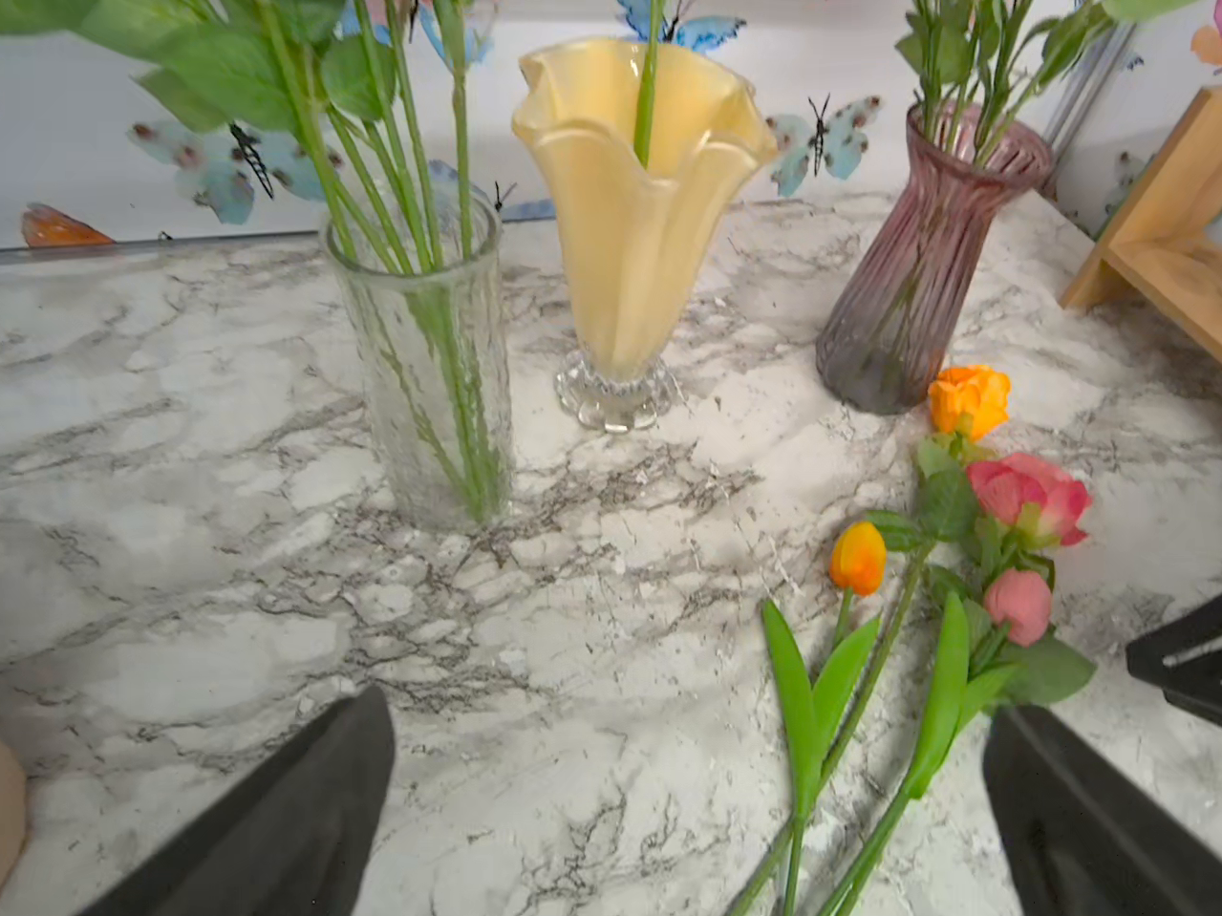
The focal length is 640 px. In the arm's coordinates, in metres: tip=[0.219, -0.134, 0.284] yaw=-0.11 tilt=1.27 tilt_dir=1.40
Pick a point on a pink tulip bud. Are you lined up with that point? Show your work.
Pink tulip bud: at (1019, 607)
Spot straight below the gripper: below the image
Offset right in the image ≈ 0.244 m
Offset up in the image ≈ 0.150 m
Image right, in the arm's axes = (cos(yaw), sin(yaw)) = (cos(-0.11), sin(-0.11)) = (0.994, -0.110)
Image up, in the arm's axes = (-sin(yaw), cos(yaw)) = (0.110, 0.994)
Move = offset right * image right + offset up * image up = 0.244 * (0.994, -0.110) + 0.150 * (0.110, 0.994) = (0.259, 0.122) m
New position = tip + move = (0.219, -0.134) + (0.259, 0.122) = (0.478, -0.012) m
Length of the move = sqrt(0.259^2 + 0.122^2) = 0.286 m
Lined up (within 0.02 m)? 0.286 >= 0.02, so no
